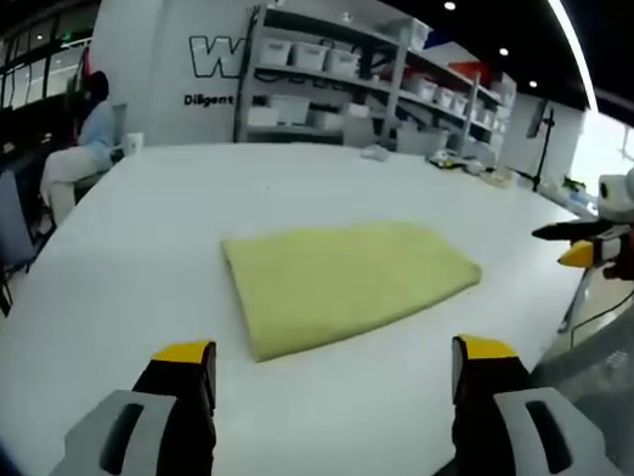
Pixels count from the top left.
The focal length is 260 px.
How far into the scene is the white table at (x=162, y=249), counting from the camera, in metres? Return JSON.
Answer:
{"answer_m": 0.33}
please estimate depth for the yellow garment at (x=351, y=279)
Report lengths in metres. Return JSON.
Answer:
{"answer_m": 0.34}
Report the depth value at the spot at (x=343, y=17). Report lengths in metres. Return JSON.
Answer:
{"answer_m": 1.76}
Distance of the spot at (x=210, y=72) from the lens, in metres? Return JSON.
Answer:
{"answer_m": 2.05}
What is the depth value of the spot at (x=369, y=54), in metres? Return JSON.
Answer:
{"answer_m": 2.54}
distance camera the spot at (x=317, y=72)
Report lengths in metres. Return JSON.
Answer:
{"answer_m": 1.95}
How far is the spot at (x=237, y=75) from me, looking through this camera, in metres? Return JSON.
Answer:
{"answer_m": 2.19}
